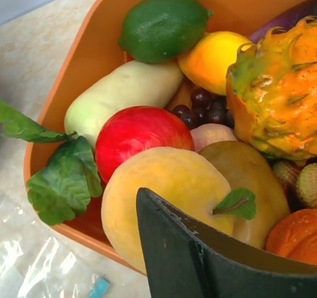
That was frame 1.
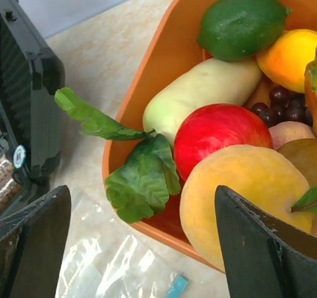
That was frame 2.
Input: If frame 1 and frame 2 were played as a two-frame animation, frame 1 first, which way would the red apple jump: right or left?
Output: right
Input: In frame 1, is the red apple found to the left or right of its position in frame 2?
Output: left
